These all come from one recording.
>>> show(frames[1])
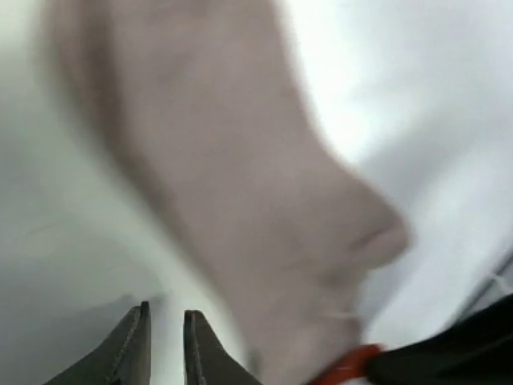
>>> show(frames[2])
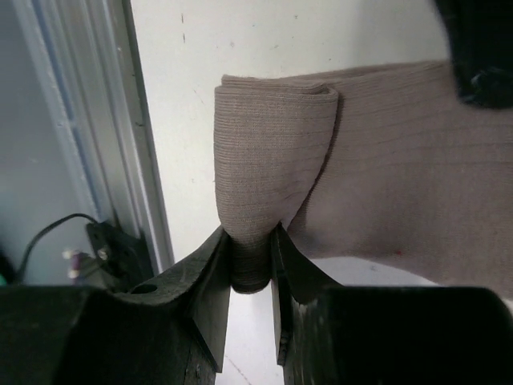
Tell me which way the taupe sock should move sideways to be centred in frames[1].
Right
